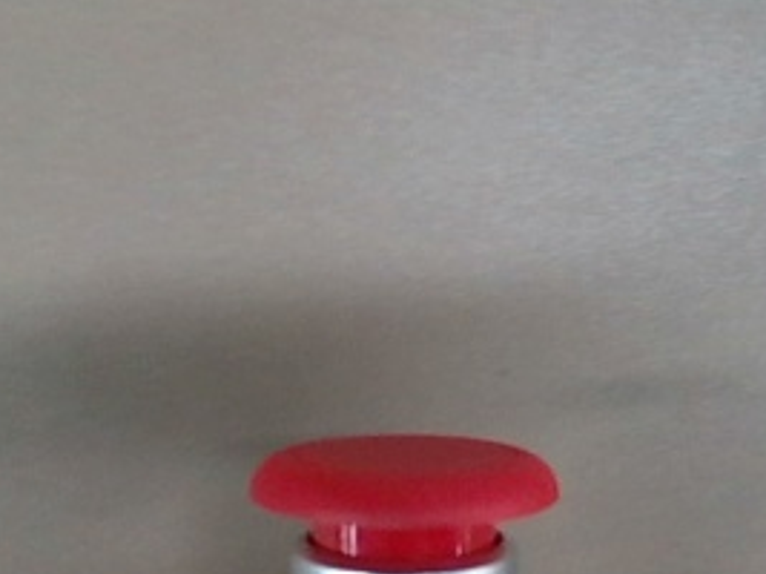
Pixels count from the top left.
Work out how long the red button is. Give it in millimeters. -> 37 mm.
